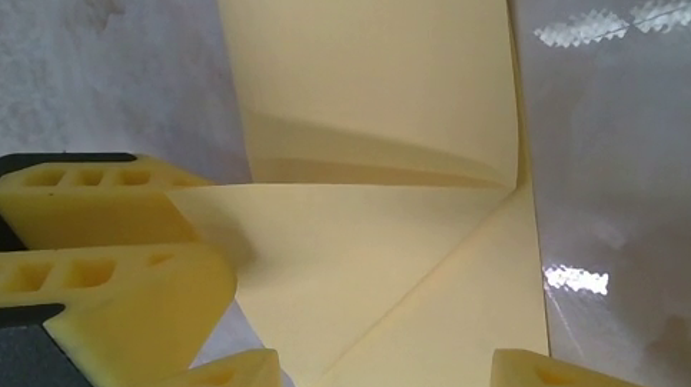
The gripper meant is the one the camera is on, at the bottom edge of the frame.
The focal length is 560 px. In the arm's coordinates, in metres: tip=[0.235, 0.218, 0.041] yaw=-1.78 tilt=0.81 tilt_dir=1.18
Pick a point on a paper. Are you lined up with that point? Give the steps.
Paper: at (356, 2)
Where the gripper would land, going straight down: (497, 303)
Error right in the image ≈ -0.039 m
Error up in the image ≈ 0.057 m
Image right, in the arm's axes = (cos(yaw), sin(yaw)) = (cos(-1.78), sin(-1.78)) = (-0.208, -0.978)
Image up, in the arm's axes = (-sin(yaw), cos(yaw)) = (0.978, -0.208)
Move = error right × image right + error up × image up = -0.039 × (-0.208, -0.978) + 0.057 × (0.978, -0.208) = (0.064, 0.026) m
New position = tip + move = (0.235, 0.218) + (0.064, 0.026) = (0.299, 0.244) m
Distance to move = √(0.064² + 0.026²) = 0.069 m
Lined up (within 0.02 m)? 0.069 ≥ 0.02, so no
